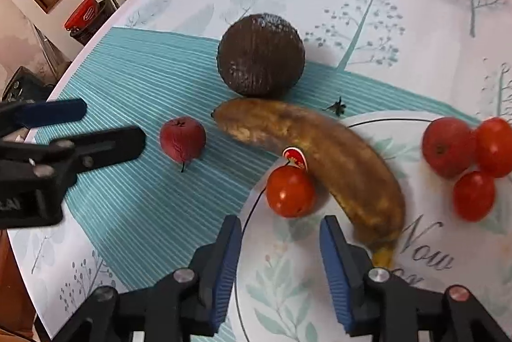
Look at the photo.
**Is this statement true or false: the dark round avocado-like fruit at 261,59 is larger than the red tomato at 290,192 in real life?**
True.

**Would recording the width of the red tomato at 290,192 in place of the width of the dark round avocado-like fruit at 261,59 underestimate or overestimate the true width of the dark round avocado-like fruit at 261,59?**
Underestimate.

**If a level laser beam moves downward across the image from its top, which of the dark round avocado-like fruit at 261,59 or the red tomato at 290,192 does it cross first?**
The dark round avocado-like fruit.

